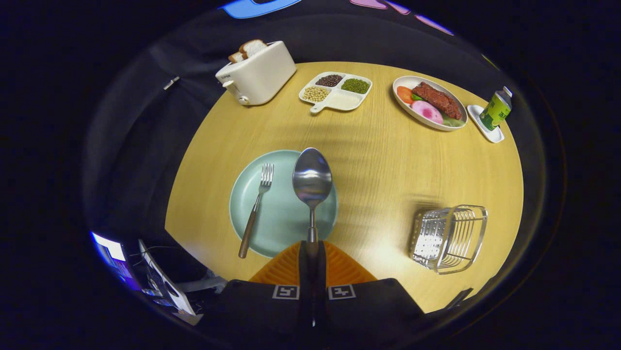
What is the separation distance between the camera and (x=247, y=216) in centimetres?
28.4

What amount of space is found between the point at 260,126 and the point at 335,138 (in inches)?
7.81

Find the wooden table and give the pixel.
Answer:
(388, 160)

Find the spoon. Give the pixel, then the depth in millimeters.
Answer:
(312, 180), 164 millimeters

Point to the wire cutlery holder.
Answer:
(449,238)

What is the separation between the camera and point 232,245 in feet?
0.922

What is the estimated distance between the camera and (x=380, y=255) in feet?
0.703

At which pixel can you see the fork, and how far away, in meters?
(257, 206), 0.274 meters

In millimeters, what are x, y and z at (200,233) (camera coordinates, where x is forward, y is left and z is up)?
(309, 292, -152)

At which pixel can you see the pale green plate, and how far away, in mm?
(281, 223), 265 mm

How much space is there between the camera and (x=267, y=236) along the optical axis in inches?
10.41

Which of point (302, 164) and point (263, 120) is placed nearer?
point (302, 164)

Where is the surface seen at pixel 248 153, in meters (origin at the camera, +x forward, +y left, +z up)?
(0.340, 0.151, 0.073)

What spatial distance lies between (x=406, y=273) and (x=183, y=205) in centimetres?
58.8

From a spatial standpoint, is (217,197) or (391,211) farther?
(217,197)

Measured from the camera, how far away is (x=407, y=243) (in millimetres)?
209

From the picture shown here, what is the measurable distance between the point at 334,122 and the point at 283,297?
33.4 cm

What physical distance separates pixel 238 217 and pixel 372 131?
12.80 inches

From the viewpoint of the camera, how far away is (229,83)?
0.276m

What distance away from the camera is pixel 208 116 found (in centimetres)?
46.9

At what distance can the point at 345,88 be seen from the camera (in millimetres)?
326

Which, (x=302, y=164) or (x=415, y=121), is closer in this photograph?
(x=302, y=164)
